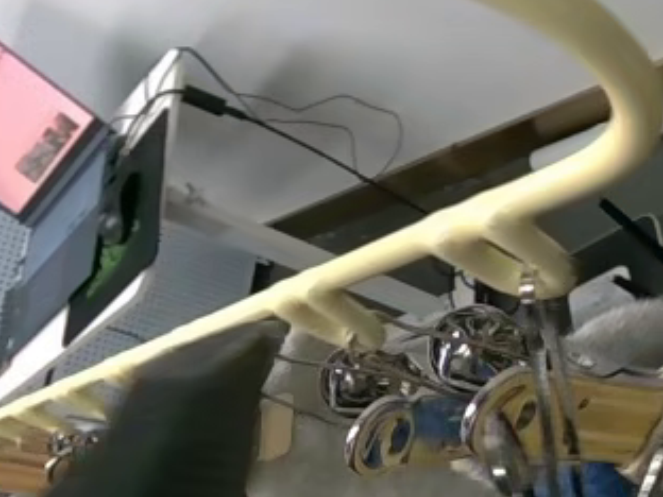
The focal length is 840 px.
The range from the camera to the surface at column 115, row 120 is 4.4 feet.
Between the surface at column 120, row 194 and the surface at column 43, row 241, the one that lies farther from the camera is the surface at column 43, row 241.
In this image, the depth of the surface at column 90, row 236 is roughly 4.0 feet.
Measured from the camera, the surface at column 24, row 304 is 4.6 feet away.
Measured from the camera, the surface at column 156, row 457 is 0.3 feet away.
From the lens, the surface at column 166, row 478 is about 0.3 feet away.
